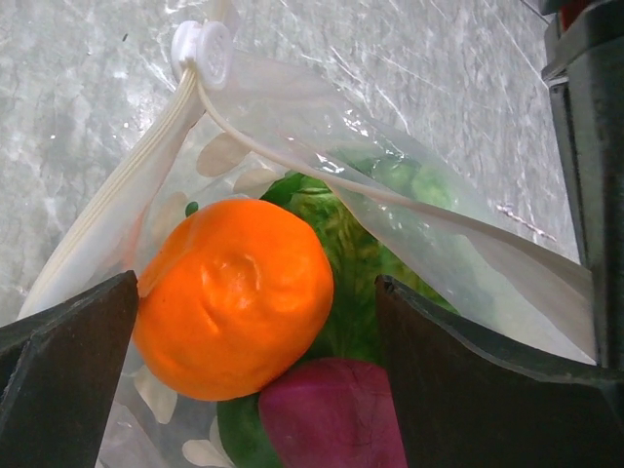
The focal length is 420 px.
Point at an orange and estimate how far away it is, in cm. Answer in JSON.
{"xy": [236, 278], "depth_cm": 14.3}
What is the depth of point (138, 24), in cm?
28.7
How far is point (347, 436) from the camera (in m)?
0.146
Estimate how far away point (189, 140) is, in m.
0.289
